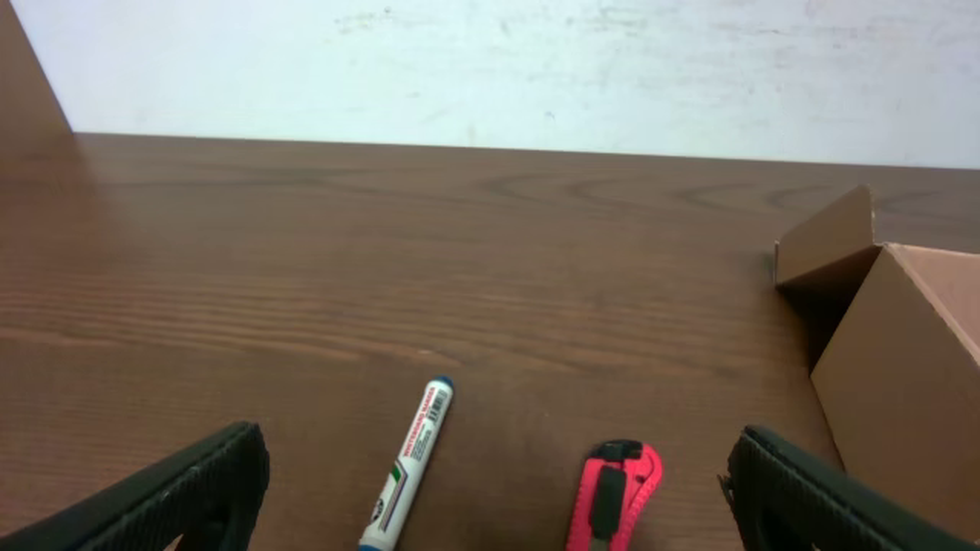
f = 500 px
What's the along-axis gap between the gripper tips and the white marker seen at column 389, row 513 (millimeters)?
That'd be 82 mm.
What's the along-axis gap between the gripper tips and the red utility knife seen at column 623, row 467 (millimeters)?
That'd be 109 mm.
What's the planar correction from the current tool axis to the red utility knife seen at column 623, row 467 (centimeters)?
It's 6.5 cm right and 12.2 cm down in the gripper's frame.
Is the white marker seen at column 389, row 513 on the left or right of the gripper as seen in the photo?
Easy: left.
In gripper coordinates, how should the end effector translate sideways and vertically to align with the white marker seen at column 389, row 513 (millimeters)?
To line the gripper up with the white marker seen at column 389, row 513 in its own frame, it should move 46 mm left and 121 mm down.
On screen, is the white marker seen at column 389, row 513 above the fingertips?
No.
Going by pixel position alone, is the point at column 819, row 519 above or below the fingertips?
The point at column 819, row 519 appears below the fingertips in the picture.
